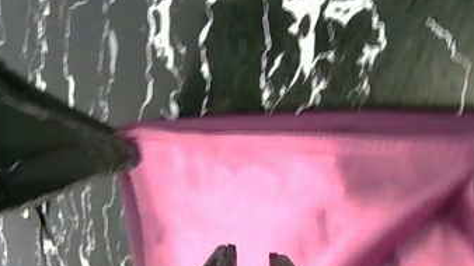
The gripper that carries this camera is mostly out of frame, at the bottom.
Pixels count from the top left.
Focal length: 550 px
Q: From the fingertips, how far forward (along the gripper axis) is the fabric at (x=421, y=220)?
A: 1.2in.
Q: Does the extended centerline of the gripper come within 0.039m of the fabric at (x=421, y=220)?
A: Nope.
